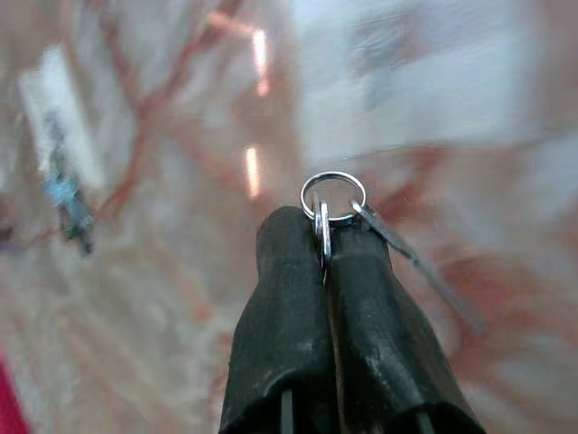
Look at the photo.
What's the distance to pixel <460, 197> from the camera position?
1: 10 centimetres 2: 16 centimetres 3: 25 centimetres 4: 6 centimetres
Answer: 2: 16 centimetres
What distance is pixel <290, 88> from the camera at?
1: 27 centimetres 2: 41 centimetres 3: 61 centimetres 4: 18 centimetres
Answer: 4: 18 centimetres
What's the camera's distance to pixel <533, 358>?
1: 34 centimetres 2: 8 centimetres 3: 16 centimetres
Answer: 3: 16 centimetres
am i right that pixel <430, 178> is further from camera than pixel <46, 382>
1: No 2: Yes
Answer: 1: No
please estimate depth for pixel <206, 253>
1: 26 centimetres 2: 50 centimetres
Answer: 1: 26 centimetres
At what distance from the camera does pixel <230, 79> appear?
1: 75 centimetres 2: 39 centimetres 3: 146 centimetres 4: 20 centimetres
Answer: 4: 20 centimetres
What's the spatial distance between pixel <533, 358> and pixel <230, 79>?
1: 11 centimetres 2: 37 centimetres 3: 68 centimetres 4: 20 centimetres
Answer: 4: 20 centimetres
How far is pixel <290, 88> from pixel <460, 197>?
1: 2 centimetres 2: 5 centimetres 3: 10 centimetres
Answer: 3: 10 centimetres
